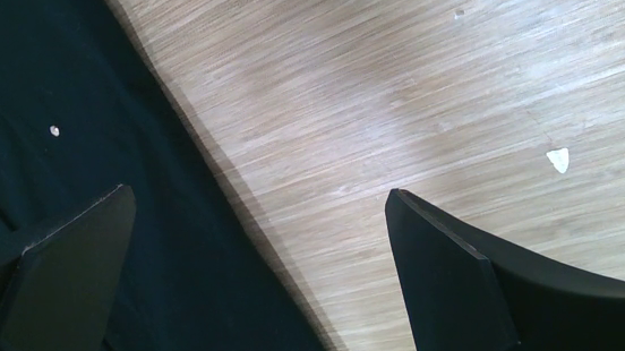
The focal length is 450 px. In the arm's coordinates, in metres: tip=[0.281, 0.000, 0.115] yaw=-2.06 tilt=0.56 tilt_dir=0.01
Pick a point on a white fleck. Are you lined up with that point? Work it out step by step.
White fleck: at (558, 157)
Going straight down, the gripper lands at: (312, 106)
Offset right in the picture ~ 0.124 m
Offset up in the picture ~ -0.016 m
Picture right, in the arm's axes = (cos(yaw), sin(yaw)) = (cos(-2.06), sin(-2.06)) = (-0.470, -0.883)
Picture up, in the arm's axes = (-sin(yaw), cos(yaw)) = (0.883, -0.470)
Move = offset right * picture right + offset up * picture up = 0.124 * (-0.470, -0.883) + (-0.016) * (0.883, -0.470) = (-0.072, -0.102) m
Goal = tip + move = (0.281, 0.000) + (-0.072, -0.102) = (0.209, -0.102) m
Distance to move = sqrt((-0.072)**2 + (-0.102)**2) = 0.125 m
Lined up (within 0.02 m)? 0.125 >= 0.02, so no
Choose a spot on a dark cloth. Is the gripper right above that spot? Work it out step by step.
Dark cloth: at (17, 50)
Going straight down, the gripper lands at: (312, 106)
Offset right in the picture ~ -0.182 m
Offset up in the picture ~ 0.020 m
Picture right, in the arm's axes = (cos(yaw), sin(yaw)) = (cos(-2.06), sin(-2.06)) = (-0.470, -0.883)
Picture up, in the arm's axes = (-sin(yaw), cos(yaw)) = (0.883, -0.470)
Move = offset right * picture right + offset up * picture up = -0.182 * (-0.470, -0.883) + 0.020 * (0.883, -0.470) = (0.103, 0.151) m
Goal = tip + move = (0.281, 0.000) + (0.103, 0.151) = (0.384, 0.151) m
Distance to move = sqrt(0.103**2 + 0.151**2) = 0.183 m
Lined up (within 0.02 m)? 0.183 >= 0.02, so no
